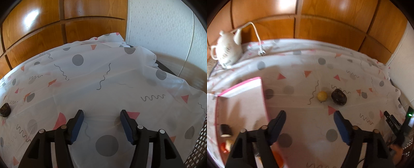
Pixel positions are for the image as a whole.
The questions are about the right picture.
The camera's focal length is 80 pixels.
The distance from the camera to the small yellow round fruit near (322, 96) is 18.9 cm.
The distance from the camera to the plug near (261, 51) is 24.8 cm.
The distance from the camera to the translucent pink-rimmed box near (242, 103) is 15.0 cm.
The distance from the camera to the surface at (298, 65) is 25.9 cm.
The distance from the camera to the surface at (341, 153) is 12.7 cm.
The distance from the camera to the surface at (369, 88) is 26.1 cm.
